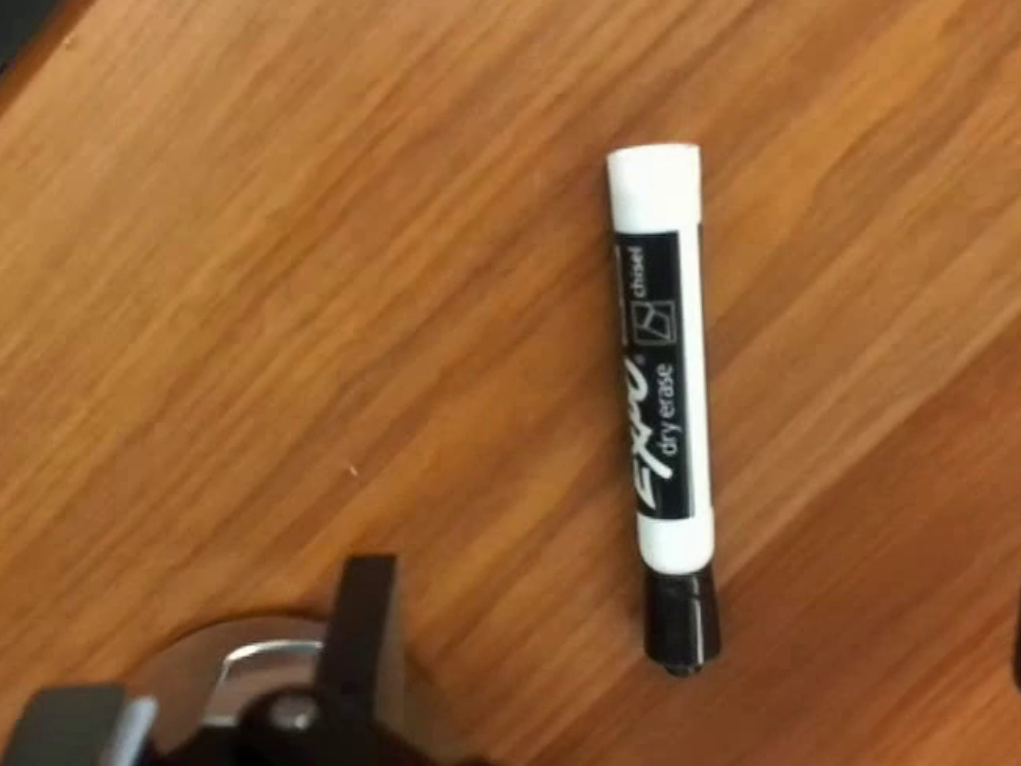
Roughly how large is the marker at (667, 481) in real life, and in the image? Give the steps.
Real size ≈ 12.1 cm
Edges: (652, 146), (677, 674)
Size in pixels = sqrt((677 - 652)^2 + (674 - 146)^2) = 529 px
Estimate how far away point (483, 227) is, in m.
0.25
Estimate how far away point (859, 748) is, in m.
0.30
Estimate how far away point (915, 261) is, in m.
0.26
